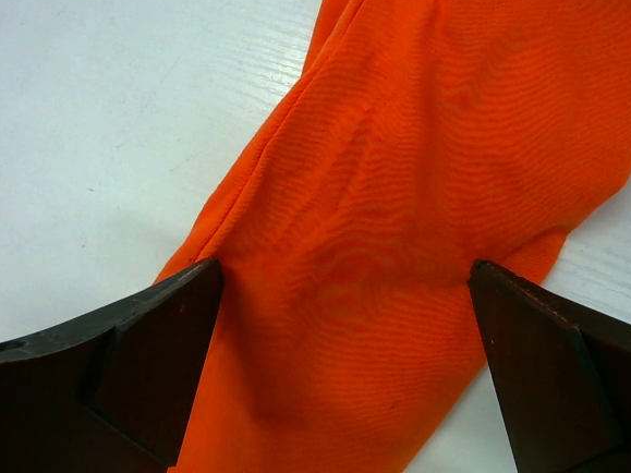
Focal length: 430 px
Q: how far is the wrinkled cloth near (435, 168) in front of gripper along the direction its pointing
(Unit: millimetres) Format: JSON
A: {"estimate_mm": 24}
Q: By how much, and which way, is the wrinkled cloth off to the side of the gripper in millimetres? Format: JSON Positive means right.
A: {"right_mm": 31}
